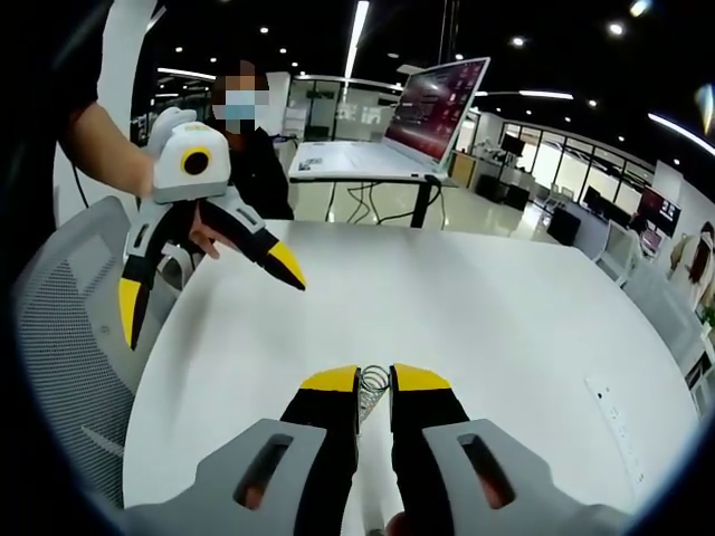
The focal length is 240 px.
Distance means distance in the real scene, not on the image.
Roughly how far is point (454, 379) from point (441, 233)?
1.264ft

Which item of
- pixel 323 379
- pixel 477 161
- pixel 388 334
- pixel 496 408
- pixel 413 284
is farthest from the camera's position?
pixel 477 161

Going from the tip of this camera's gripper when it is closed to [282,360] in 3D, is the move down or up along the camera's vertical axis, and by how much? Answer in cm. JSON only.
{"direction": "down", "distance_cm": 3.7}

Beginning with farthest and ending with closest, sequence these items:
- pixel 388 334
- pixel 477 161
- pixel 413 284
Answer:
pixel 477 161 > pixel 413 284 > pixel 388 334

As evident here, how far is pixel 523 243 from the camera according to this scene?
0.595 metres

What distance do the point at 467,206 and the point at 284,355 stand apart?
166.14 inches

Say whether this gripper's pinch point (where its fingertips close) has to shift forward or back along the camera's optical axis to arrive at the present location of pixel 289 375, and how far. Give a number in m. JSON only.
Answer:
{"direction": "forward", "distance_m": 0.079}

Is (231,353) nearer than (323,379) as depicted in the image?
No

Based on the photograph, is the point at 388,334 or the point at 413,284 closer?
the point at 388,334

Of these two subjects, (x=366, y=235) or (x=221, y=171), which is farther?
(x=366, y=235)

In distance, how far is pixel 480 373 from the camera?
9.09 inches

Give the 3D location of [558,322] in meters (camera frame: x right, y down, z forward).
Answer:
(0.345, 0.107, 0.317)

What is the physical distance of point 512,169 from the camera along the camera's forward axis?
4.332m

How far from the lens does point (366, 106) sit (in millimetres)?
4769

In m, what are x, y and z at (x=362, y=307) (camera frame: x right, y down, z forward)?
(-0.006, 0.057, 0.303)

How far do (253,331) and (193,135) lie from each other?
8.27 inches

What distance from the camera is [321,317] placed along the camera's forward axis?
27.7cm

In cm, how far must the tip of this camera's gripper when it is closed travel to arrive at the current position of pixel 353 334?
14.1

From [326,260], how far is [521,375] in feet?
1.095

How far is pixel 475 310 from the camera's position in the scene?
324 mm

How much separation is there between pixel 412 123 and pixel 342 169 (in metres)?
0.250

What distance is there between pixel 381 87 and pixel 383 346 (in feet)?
19.962

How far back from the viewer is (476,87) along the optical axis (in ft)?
0.900

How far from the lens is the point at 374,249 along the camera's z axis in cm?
43.3

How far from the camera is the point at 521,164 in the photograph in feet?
15.637

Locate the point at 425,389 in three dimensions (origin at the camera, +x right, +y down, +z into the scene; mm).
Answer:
(23, 51, 84)

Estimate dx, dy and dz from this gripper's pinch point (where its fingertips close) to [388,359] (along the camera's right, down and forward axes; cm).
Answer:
(1.8, 4.1, 11.5)
